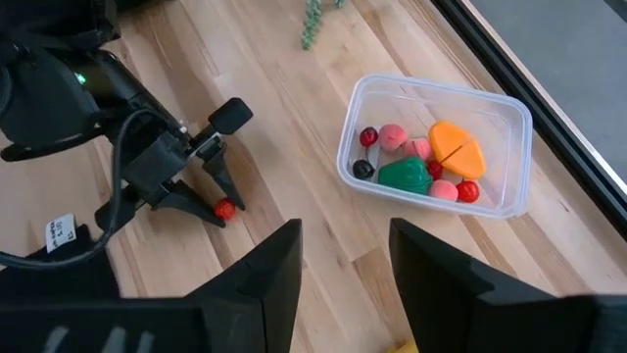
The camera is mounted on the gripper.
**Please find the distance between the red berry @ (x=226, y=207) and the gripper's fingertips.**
27.8 centimeters

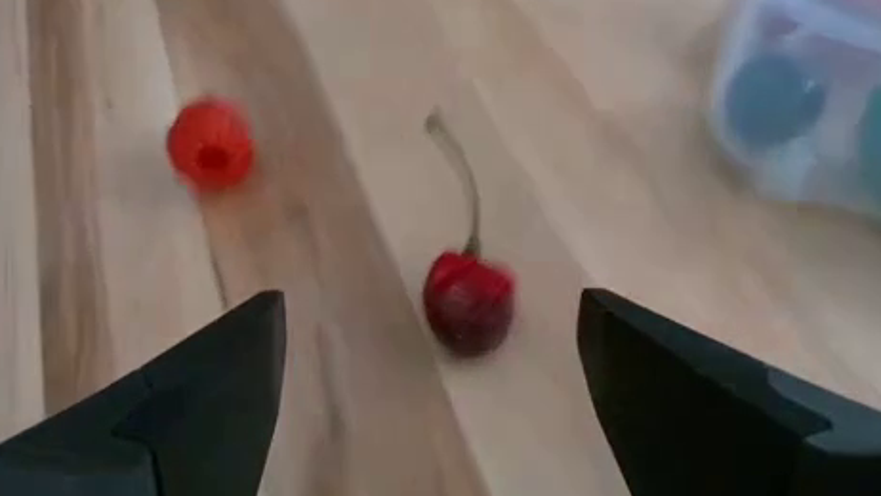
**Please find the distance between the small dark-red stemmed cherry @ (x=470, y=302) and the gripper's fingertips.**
2.8 centimeters

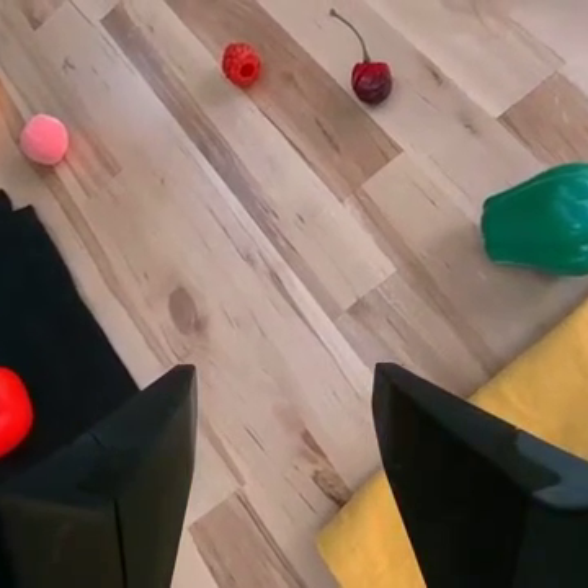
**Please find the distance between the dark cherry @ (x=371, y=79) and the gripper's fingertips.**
23.4 centimeters

